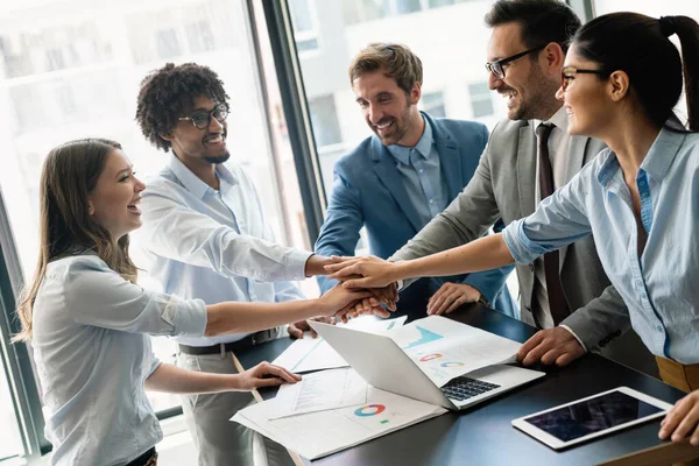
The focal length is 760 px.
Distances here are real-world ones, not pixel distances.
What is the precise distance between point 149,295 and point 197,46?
2.09 metres

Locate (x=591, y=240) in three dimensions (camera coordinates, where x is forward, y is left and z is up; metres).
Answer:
(2.10, -0.67, -0.02)

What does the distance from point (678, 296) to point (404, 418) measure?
623 mm

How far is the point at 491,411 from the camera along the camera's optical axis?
1.54m

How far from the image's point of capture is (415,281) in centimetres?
267

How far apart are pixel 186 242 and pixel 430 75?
1.87 m

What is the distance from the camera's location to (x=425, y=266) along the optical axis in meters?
2.30

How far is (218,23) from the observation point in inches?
149

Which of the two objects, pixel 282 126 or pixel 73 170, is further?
pixel 282 126

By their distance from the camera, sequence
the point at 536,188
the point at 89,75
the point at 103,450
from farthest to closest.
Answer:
the point at 89,75 > the point at 536,188 > the point at 103,450

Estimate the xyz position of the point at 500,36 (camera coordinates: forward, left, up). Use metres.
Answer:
(2.33, -0.46, 0.60)

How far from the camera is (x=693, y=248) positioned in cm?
153

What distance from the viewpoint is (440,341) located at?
2.01m

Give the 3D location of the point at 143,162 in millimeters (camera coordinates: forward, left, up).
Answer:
(3764, 1015, 348)

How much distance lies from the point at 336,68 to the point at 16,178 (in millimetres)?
1638

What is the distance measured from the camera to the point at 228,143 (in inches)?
154

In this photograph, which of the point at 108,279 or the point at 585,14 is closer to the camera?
the point at 108,279

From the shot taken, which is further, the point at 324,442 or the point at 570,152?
the point at 570,152

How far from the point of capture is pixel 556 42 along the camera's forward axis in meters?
2.31

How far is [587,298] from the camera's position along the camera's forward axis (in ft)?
6.95

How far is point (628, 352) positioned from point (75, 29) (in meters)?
2.88

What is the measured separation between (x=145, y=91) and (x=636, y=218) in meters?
1.95

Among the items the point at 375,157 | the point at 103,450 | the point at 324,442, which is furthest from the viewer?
the point at 375,157
